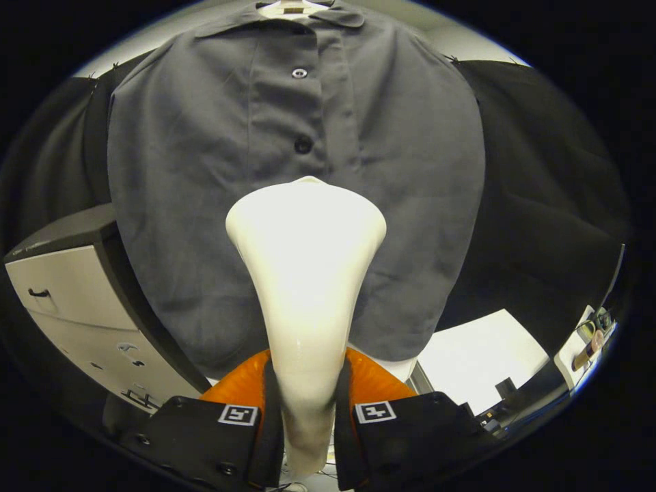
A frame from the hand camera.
Question: Which is closest to the camera between the white garment steamer at column 306, row 273 and the spot at pixel column 346, row 138? Answer in a sentence.
Answer: In the depth comparison of the white garment steamer at column 306, row 273 and the spot at pixel column 346, row 138, the closer one is the white garment steamer at column 306, row 273.

Question: Estimate the distance between the camera and the spot at pixel column 451, row 195. Answer in a sentence.
Answer: Measured from the camera, the spot at pixel column 451, row 195 is 21.2 cm away.

Question: Determine the distance from the dark grey buttoned shirt at column 207, row 171 to the white tabletop at column 480, row 354. Answer in a sentence.
Answer: The distance separating the dark grey buttoned shirt at column 207, row 171 and the white tabletop at column 480, row 354 is roughly 83.6 cm.

Question: Tell me the distance between the camera and the dark grey buttoned shirt at column 207, row 171. Answer in a sentence.
Answer: By my estimate, the dark grey buttoned shirt at column 207, row 171 is 17.8 cm from the camera.

Question: How much further from the lens than the spot at pixel column 462, row 188 is the white tabletop at column 480, row 354? Answer in a sentence.
Answer: Behind the spot at pixel column 462, row 188, at a greater camera distance, sits the white tabletop at column 480, row 354, by 29.5 cm.

Question: which is deeper the spot at pixel column 176, row 281 or the spot at pixel column 292, row 365
Answer in a sentence.
Answer: When the spot at pixel column 176, row 281 and the spot at pixel column 292, row 365 are compared by camera distance, the farther is the spot at pixel column 176, row 281.

Question: What's the spatial distance between the spot at pixel column 451, row 195 and the white garment steamer at column 306, row 273? Answer in a sentence.
Answer: The actual distance between the spot at pixel column 451, row 195 and the white garment steamer at column 306, row 273 is close to 19.4 cm.

